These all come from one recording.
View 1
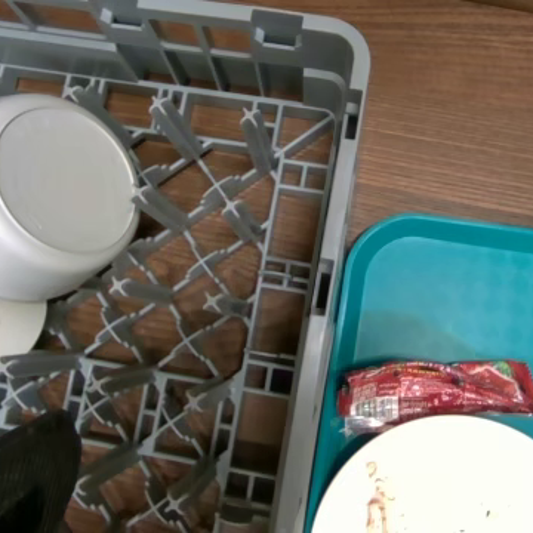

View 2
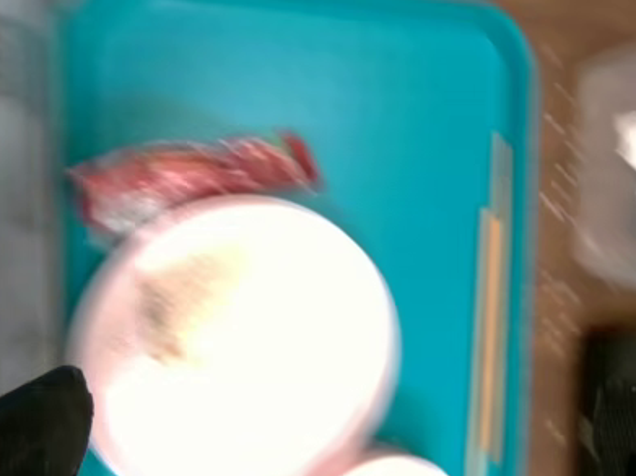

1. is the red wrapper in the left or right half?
left
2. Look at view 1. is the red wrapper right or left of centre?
right
